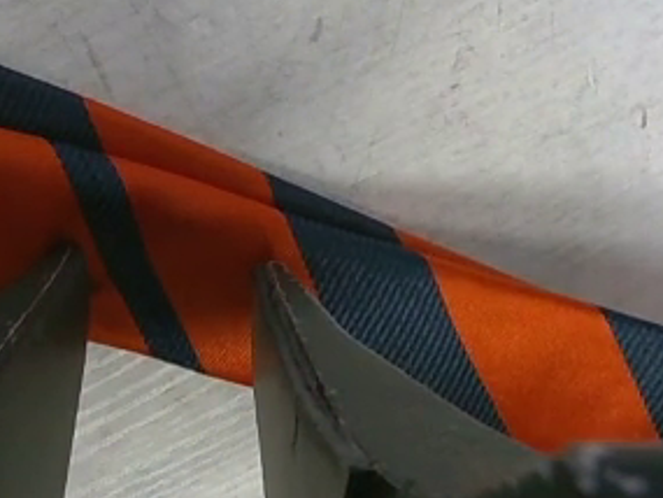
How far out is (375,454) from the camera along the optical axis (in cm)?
7.5

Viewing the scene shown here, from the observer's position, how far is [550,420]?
7.57 inches

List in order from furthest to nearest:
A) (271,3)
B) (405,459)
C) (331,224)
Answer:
(331,224), (271,3), (405,459)

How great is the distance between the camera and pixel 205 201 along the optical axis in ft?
0.478

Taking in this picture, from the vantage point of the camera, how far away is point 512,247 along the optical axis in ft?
0.615

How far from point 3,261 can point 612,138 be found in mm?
116

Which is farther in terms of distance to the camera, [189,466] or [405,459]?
[189,466]

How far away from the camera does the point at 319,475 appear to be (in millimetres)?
70

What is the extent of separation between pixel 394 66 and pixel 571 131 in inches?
1.63

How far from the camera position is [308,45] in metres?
0.147

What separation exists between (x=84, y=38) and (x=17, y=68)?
0.011m

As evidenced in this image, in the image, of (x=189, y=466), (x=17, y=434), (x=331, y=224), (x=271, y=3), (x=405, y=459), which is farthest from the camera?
(x=189, y=466)

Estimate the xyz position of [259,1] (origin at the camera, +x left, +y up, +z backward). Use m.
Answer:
(0.011, 0.039, -0.140)

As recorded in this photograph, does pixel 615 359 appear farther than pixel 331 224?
Yes

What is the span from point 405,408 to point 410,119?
0.273 ft

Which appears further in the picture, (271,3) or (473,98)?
(473,98)

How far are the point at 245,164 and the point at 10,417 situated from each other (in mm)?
70

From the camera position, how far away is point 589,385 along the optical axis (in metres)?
0.189

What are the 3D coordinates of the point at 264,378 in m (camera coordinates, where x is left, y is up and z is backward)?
(0.009, -0.017, -0.125)

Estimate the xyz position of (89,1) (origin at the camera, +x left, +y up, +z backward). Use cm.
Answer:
(3.6, 3.7, -12.9)

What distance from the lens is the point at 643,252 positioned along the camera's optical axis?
0.664ft

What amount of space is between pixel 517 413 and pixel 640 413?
0.96 inches

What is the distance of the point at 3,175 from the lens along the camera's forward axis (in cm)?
12.9
